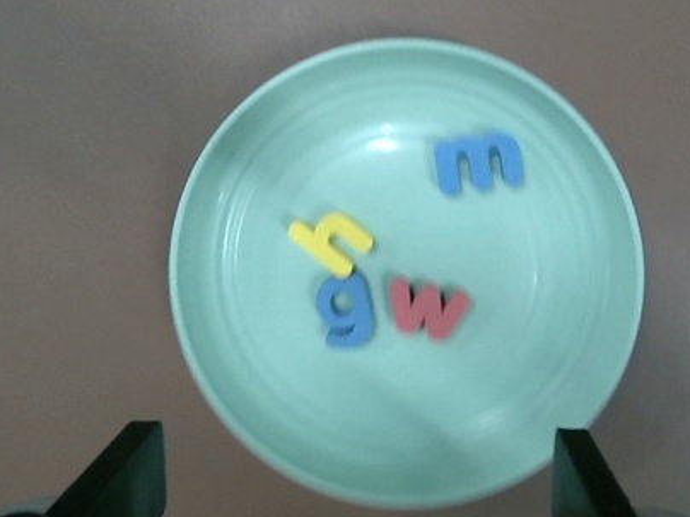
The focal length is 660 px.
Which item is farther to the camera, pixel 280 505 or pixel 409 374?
pixel 280 505

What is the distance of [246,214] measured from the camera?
0.991 feet

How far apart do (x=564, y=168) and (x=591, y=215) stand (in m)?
0.024

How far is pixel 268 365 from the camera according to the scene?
312mm

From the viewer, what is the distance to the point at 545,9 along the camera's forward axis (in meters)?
0.276

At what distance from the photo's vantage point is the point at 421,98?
0.283 meters

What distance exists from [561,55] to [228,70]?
14.9cm

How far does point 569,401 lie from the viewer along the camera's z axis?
285mm

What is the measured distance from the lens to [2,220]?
32.5 cm

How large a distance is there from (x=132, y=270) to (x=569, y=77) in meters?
0.219

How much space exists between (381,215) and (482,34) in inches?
3.61

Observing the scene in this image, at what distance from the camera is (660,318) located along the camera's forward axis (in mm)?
294

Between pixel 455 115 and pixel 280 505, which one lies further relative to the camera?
pixel 280 505

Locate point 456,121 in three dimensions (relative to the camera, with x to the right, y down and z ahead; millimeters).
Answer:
(49, -60, 285)

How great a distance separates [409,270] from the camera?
30.0 cm

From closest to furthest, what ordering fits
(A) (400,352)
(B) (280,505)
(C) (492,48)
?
(C) (492,48)
(A) (400,352)
(B) (280,505)

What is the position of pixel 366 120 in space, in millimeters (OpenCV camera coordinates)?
(10, -61, 289)

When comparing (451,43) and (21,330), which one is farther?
(21,330)

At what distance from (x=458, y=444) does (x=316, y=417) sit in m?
0.066

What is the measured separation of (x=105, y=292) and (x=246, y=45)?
0.134 m

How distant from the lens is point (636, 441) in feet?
1.002

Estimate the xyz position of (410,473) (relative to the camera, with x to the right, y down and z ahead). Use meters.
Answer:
(0.030, 0.096, 0.303)

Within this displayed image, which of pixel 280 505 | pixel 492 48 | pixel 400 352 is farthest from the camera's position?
pixel 280 505
